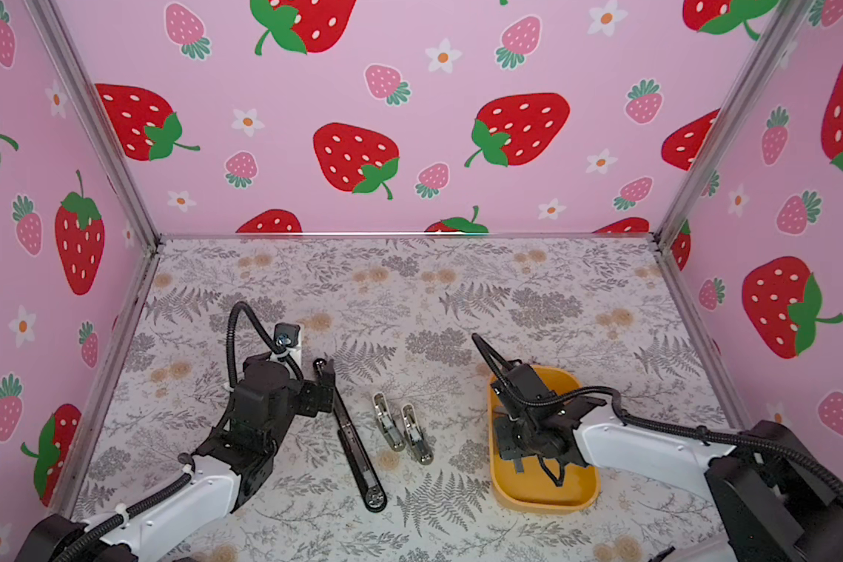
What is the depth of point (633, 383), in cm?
100.4
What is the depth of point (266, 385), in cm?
66.1
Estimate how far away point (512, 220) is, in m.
1.24
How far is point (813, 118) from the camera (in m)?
0.83
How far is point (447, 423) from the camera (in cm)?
94.9
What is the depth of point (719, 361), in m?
1.09
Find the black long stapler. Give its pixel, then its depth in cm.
(374, 499), 85.1 cm
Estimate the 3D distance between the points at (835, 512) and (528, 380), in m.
0.34
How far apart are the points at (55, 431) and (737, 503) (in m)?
0.98
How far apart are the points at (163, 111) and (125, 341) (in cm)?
46.3
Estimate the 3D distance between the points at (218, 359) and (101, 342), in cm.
24.4
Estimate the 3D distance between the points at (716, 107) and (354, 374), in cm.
85.9
